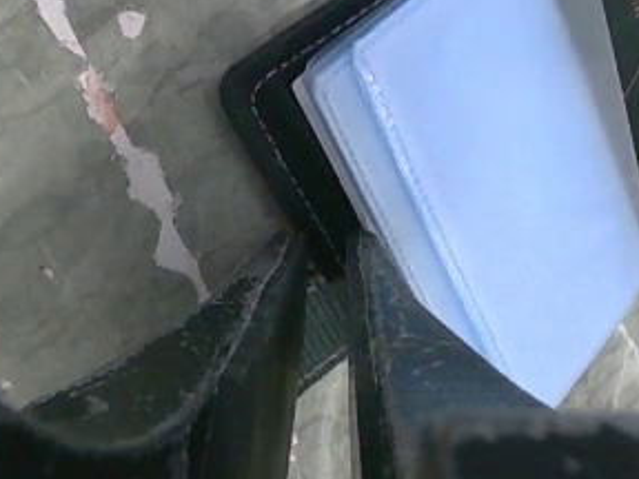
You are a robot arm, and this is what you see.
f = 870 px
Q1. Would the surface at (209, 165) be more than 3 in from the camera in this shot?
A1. Yes.

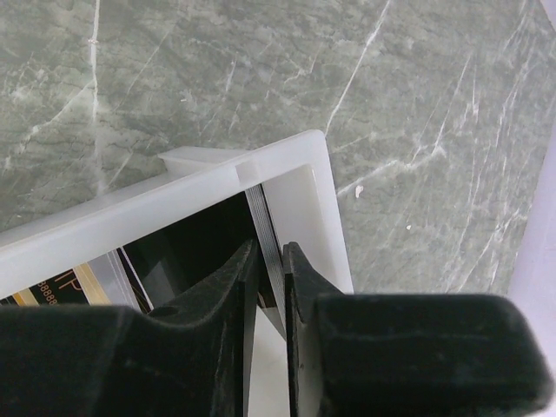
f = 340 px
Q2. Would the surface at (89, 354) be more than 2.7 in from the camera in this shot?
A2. No.

